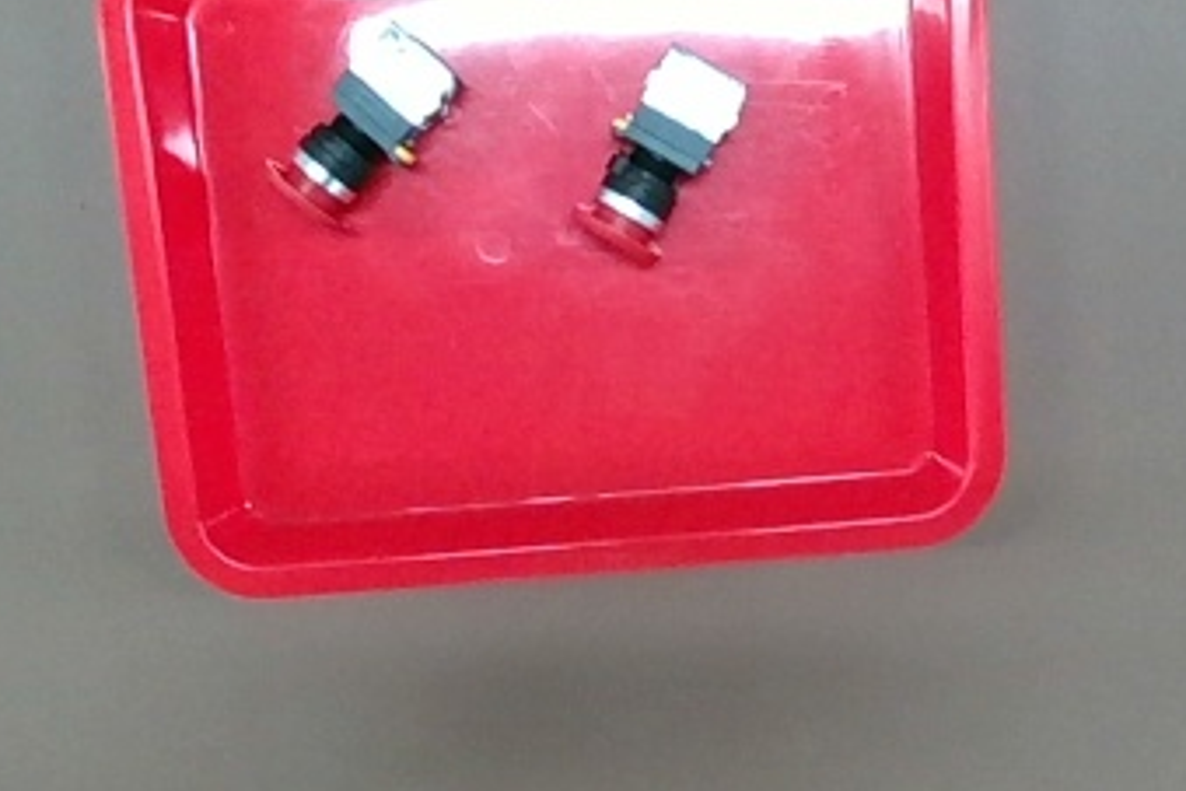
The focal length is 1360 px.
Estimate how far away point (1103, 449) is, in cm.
56.3
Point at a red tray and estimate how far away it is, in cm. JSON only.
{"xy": [435, 393], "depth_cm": 55.2}
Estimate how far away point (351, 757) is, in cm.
57.4
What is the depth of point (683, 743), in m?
0.58
